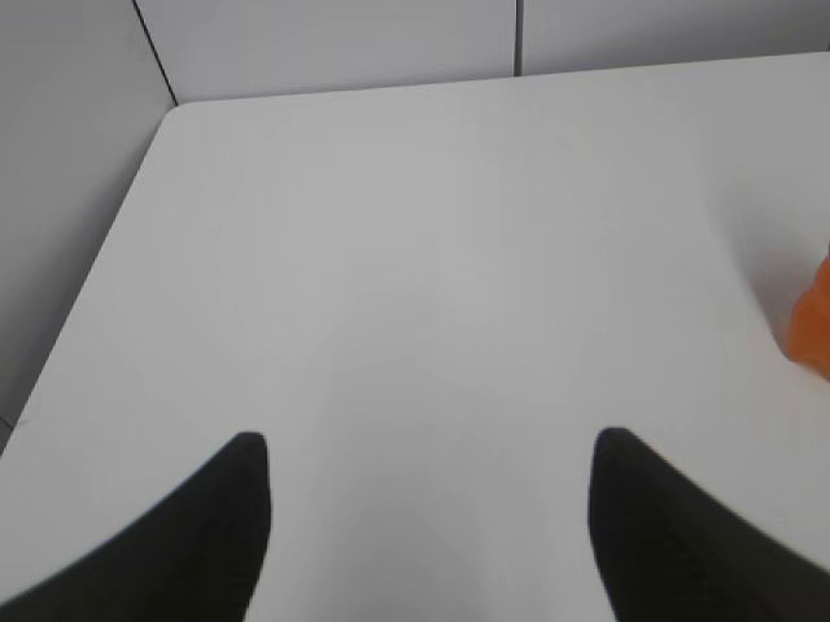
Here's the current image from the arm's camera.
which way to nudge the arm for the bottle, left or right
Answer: Right
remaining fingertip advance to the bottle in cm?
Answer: Roughly 26.7 centimetres
